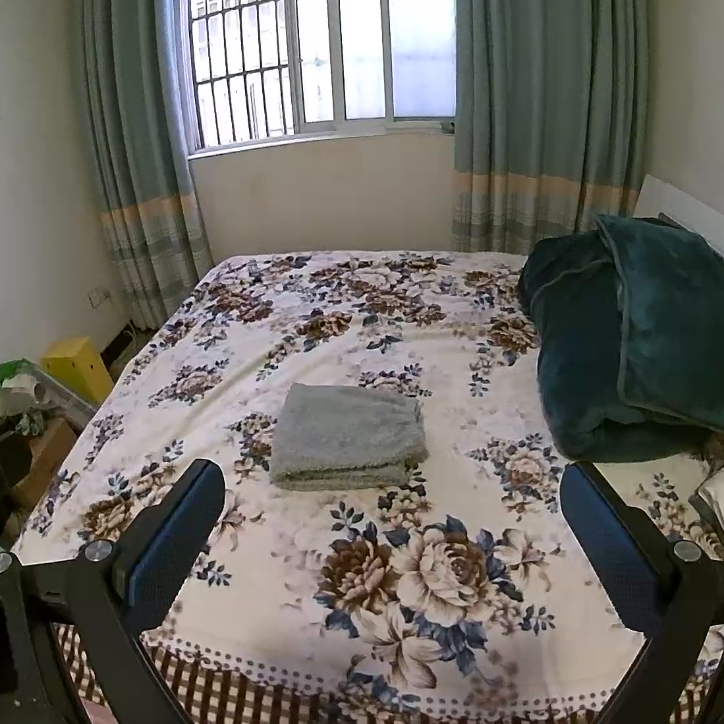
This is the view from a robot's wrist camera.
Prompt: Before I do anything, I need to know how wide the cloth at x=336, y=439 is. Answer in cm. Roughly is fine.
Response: approx. 32 centimeters

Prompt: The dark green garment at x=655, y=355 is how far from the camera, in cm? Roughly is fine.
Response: approx. 68 centimeters

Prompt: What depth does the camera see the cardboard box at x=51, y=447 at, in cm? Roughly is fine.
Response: approx. 116 centimeters

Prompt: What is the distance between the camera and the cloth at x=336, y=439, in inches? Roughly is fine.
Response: approx. 32 inches

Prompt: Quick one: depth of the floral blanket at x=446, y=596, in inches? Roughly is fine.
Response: approx. 23 inches

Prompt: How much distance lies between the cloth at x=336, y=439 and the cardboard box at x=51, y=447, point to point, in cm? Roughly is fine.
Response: approx. 133 centimeters

